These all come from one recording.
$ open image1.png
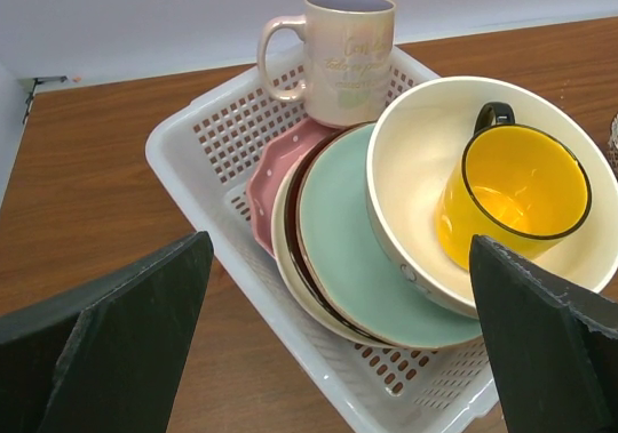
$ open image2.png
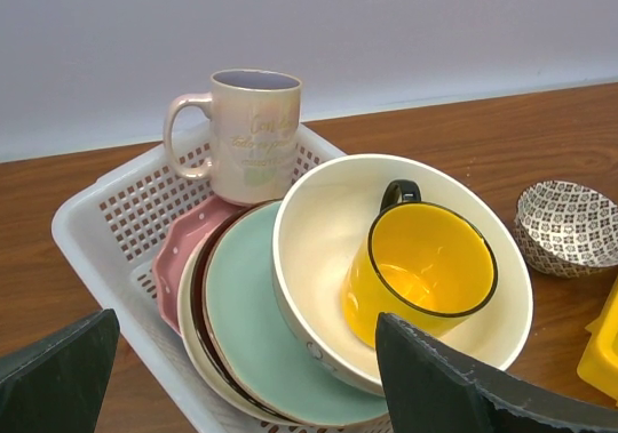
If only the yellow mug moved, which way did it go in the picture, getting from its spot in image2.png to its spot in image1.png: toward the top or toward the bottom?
Toward the top.
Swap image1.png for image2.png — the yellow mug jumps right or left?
Left.
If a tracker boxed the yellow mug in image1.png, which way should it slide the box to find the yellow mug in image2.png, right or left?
Left.
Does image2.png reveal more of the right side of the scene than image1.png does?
Yes.
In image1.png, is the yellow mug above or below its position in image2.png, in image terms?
Above.
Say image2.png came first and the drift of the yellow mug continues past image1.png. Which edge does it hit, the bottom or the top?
The top.
